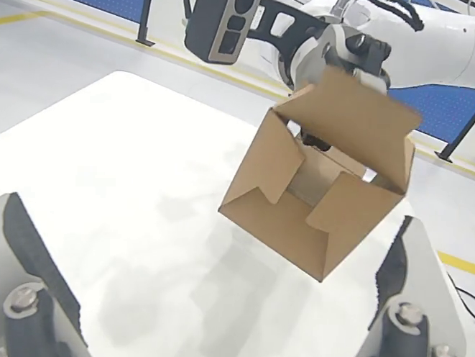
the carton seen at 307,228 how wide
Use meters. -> My estimate is 0.080 meters.
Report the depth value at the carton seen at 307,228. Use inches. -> Roughly 8.3 inches.
